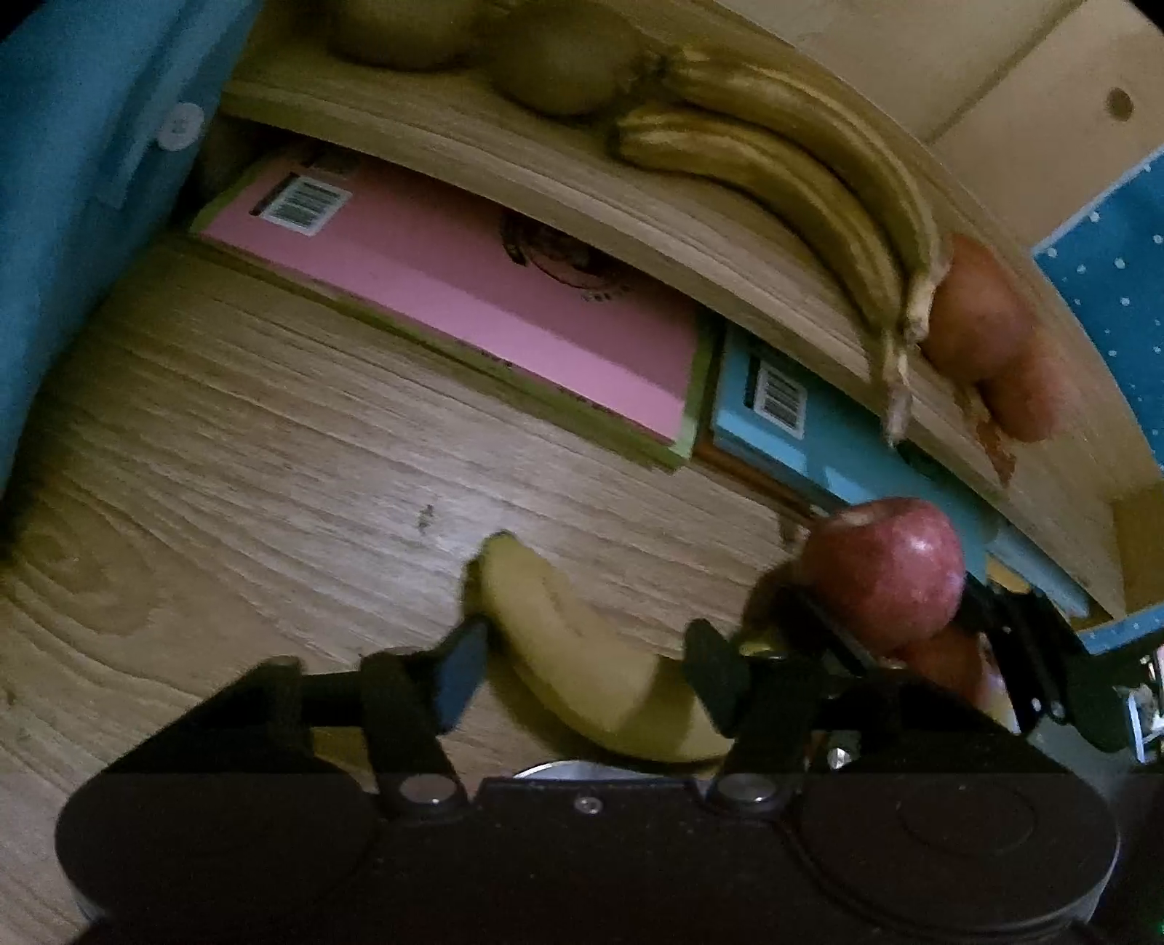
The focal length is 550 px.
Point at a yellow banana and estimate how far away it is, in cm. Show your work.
Pixel: (620, 693)
Endpoints: (555, 714), (617, 632)
Apparent size = √((617 - 555)² + (714 - 632)²) = 103 px
True size ≈ 3.1 cm
Depth = focal length · true size / apparent size = 550 · 3.1 / 103 = 16.6 cm
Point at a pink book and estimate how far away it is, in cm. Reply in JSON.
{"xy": [401, 240], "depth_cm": 18.6}
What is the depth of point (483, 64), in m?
0.15
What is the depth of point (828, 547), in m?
0.17
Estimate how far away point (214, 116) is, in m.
0.13
